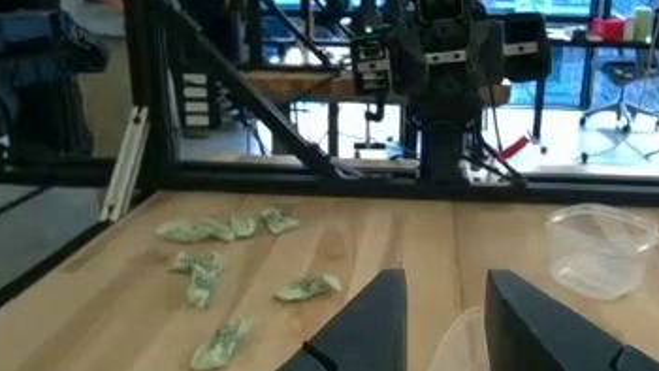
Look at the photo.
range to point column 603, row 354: 70 millimetres
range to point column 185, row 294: 534 millimetres
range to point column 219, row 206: 748 millimetres
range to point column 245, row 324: 483 millimetres
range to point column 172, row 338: 467 millimetres
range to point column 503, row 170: 772 millimetres
